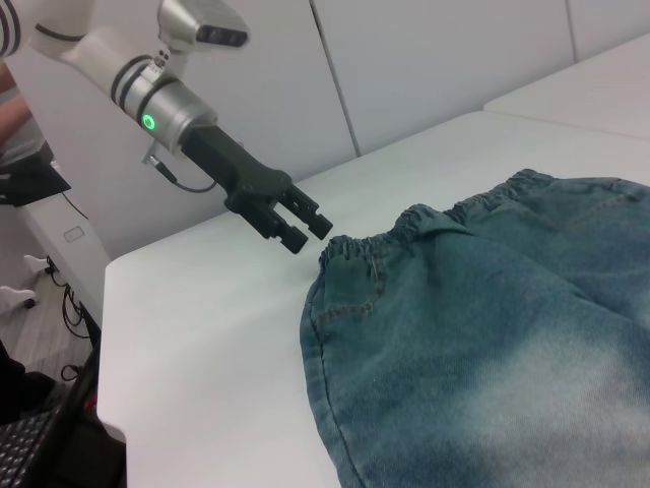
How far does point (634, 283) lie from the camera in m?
0.416

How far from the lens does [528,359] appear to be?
0.371 meters

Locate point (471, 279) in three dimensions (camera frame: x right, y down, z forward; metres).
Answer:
(0.104, 0.025, 0.458)

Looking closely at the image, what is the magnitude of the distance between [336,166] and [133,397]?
1.633ft

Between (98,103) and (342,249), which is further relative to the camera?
(98,103)

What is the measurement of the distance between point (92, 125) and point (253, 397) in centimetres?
50.6

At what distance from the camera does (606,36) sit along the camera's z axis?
0.970 metres

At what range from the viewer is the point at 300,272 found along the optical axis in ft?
2.015

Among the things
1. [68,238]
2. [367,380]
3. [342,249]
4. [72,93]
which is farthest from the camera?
[68,238]

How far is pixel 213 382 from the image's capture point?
48.1 centimetres

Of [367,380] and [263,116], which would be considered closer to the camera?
[367,380]

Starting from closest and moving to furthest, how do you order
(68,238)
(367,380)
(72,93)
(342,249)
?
(367,380) → (342,249) → (72,93) → (68,238)

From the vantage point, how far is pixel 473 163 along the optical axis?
2.414ft

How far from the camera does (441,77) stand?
2.967ft

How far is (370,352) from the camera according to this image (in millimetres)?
439

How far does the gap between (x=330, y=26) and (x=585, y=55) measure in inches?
16.64

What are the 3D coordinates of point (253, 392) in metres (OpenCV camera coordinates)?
(-0.057, 0.108, 0.450)

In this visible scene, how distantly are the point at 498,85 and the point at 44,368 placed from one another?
1888mm

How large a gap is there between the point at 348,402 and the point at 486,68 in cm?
67.8

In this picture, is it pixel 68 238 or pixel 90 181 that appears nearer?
pixel 90 181

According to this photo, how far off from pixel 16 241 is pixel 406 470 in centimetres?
317.5

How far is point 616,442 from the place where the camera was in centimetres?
30.2

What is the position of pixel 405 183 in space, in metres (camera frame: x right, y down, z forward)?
(0.090, -0.075, 0.746)
